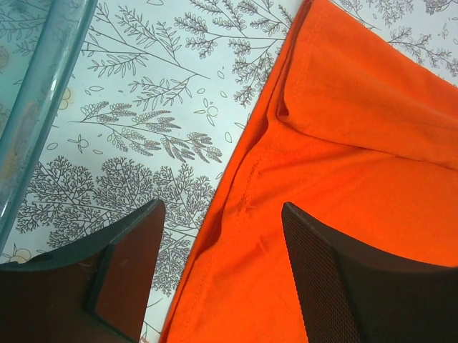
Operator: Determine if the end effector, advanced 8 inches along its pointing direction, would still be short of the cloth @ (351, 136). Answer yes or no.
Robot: No.
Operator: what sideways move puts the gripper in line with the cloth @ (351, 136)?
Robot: 116 millimeters right, approximately.
